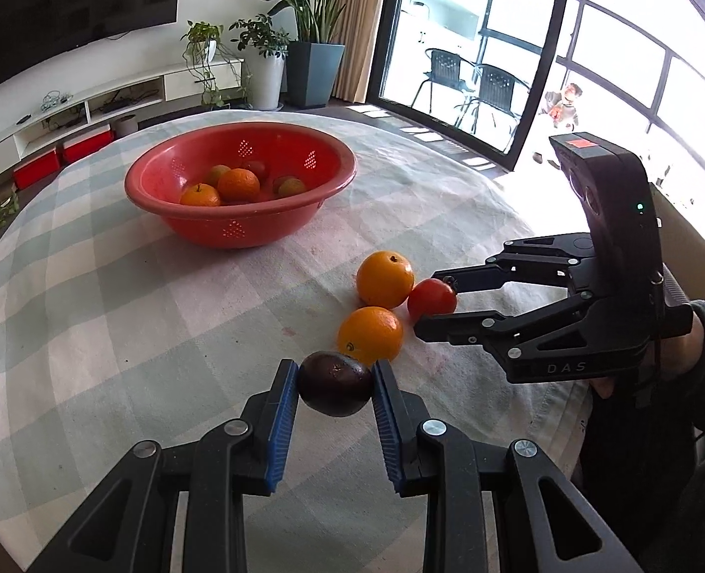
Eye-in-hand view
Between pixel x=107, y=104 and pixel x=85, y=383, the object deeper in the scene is pixel x=107, y=104.
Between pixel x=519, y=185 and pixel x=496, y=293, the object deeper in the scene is pixel x=519, y=185.
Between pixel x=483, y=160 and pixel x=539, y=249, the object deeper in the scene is pixel x=483, y=160.
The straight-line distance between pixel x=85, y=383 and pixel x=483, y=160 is 2298 millimetres.
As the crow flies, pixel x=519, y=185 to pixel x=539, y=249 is 1934 millimetres.
